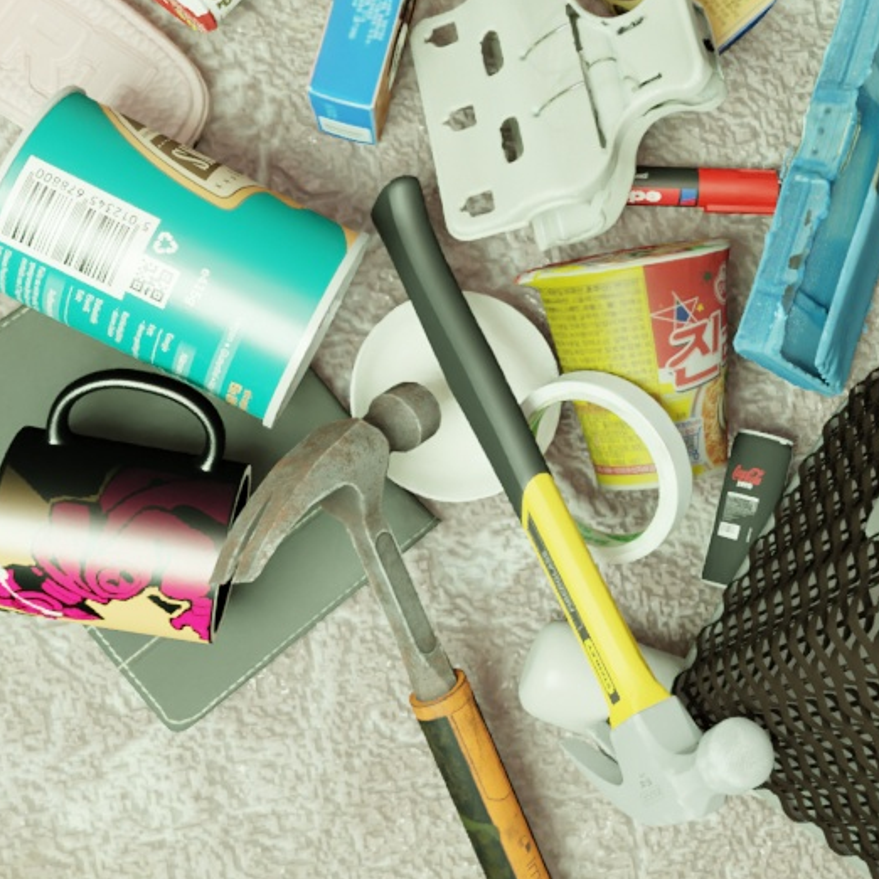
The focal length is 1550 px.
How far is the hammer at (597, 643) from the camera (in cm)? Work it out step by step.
Edge pixels: (377, 194), (752, 791)
Actual size across the view ≈ 32.1 cm
Size in the image = sqrt((752 - 377)^2 + (791 - 194)^2) = 705 px
Distance = focal length * actual size / size in the image = 1550 * 32.1 / 705 = 70.6 cm
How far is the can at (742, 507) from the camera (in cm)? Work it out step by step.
Edge pixels: (764, 431), (728, 584)
Actual size across the view ≈ 8.0 cm
Size in the image = sqrt((764 - 728)^2 + (584 - 431)^2) = 157 px
Distance = focal length * actual size / size in the image = 1550 * 8.0 / 157 = 79.0 cm
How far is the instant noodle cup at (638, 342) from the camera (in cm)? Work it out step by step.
Edge pixels: (624, 249), (622, 491)
Actual size across the view ≈ 11.9 cm
Size in the image = sqrt((624 - 622)^2 + (491 - 249)^2) = 242 px
Distance = focal length * actual size / size in the image = 1550 * 11.9 / 242 = 76.2 cm
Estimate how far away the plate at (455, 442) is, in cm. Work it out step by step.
Edge pixels: (349, 409), (558, 409)
Actual size across the view ≈ 10.4 cm
Size in the image = 558 - 349 = 209 px
Distance = focal length * actual size / size in the image = 1550 * 10.4 / 209 = 77.1 cm
